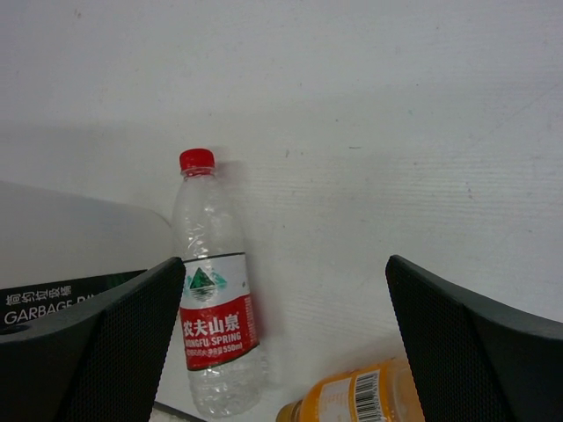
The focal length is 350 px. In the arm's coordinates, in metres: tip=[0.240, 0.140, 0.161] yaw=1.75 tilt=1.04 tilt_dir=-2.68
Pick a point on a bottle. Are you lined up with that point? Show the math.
Bottle: at (225, 374)
Going straight down, the gripper lands at: (364, 254)
Error right in the image: about -0.099 m
Error up in the image: about -0.095 m
Image right, in the arm's axes = (cos(yaw), sin(yaw)) = (cos(1.75), sin(1.75)) = (-0.178, 0.984)
Image up, in the arm's axes = (-sin(yaw), cos(yaw)) = (-0.984, -0.178)
Move = error right * image right + error up * image up = -0.099 * (-0.178, 0.984) + (-0.095) * (-0.984, -0.178) = (0.111, -0.081) m
Goal = tip + move = (0.240, 0.140) + (0.111, -0.081) = (0.351, 0.059) m
Length of the move = sqrt(0.111^2 + (-0.081)^2) = 0.137 m
Lined up (within 0.02 m)? 0.137 >= 0.02, so no
